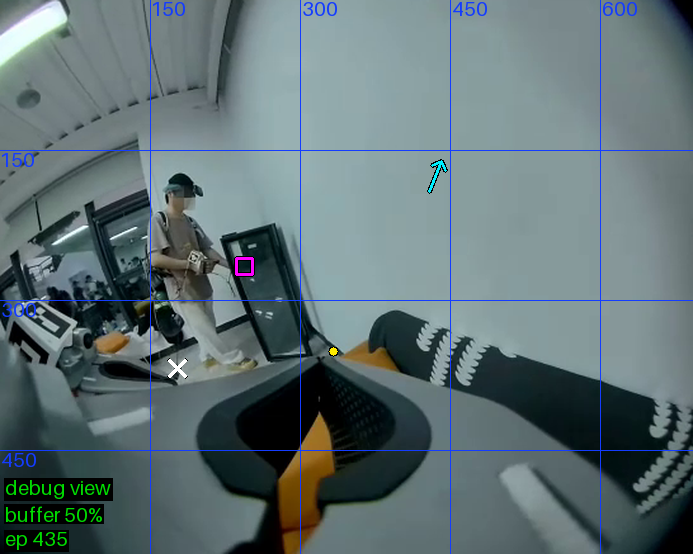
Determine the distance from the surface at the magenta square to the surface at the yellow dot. 92.4 cm.
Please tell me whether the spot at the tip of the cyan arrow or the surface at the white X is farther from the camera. The surface at the white X.
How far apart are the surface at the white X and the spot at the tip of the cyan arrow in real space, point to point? 257.3 cm.
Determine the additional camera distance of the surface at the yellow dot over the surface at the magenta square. 25.7 cm.
